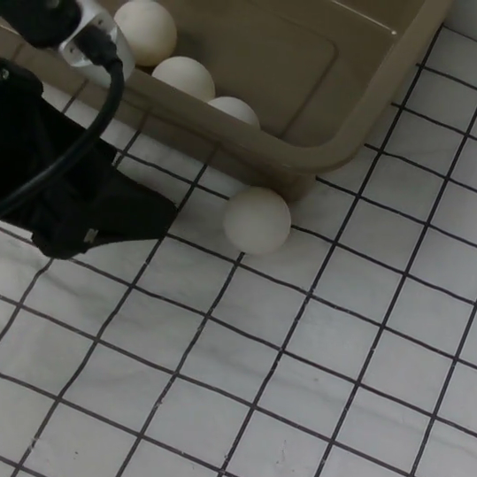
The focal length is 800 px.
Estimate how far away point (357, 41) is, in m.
0.579
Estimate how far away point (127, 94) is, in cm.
43.1
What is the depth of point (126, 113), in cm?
49.8
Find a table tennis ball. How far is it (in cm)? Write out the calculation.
Pixel: (258, 218)
Endpoints: (224, 221), (290, 221)
Span in the image = 290 - 224 = 66 px
Physical span ≈ 4.0 cm
Depth = focal length × physical span / span in the image = 800 × 4.0 / 66 = 48.5 cm
